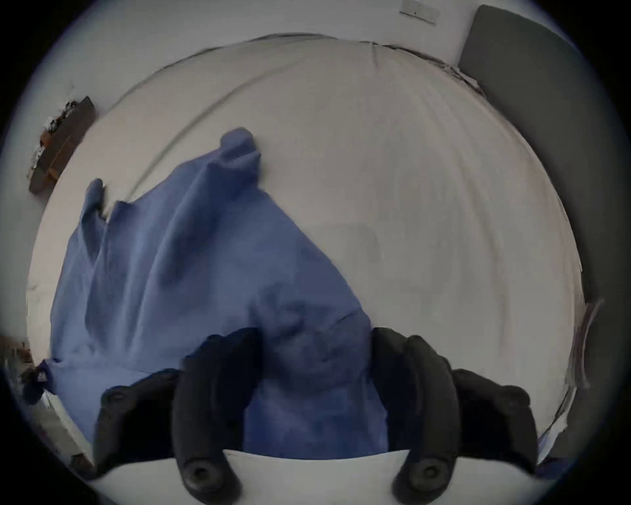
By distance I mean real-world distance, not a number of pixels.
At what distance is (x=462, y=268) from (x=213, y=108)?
34.3 centimetres

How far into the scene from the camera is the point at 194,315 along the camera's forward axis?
0.11 meters

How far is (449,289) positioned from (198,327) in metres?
0.18

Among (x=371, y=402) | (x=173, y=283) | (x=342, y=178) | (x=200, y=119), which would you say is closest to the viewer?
(x=371, y=402)

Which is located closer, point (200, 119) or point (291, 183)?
point (291, 183)

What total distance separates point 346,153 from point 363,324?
140 mm

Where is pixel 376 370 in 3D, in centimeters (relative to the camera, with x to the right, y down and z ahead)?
(3.5, 6.8, 9.1)

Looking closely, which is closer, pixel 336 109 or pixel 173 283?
pixel 173 283

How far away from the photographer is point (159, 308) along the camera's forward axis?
0.10 m

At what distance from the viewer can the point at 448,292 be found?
0.11 meters

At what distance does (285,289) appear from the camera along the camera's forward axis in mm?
111

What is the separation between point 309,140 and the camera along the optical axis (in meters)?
0.16

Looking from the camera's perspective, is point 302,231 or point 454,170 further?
point 454,170

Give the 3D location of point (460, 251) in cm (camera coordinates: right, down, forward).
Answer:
(11.9, -0.1, 12.3)

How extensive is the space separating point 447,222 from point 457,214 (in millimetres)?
20

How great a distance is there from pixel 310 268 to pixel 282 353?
0.06 meters

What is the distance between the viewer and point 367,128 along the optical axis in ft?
0.55

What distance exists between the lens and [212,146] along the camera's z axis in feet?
0.51

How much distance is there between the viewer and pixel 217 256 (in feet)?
0.40

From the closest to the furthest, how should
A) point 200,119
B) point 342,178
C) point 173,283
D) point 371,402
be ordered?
point 371,402 < point 173,283 < point 342,178 < point 200,119

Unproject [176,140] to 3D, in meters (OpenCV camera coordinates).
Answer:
(-0.171, -0.139, 0.162)

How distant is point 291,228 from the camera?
0.415 feet

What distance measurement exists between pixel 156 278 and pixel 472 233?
10.27 inches
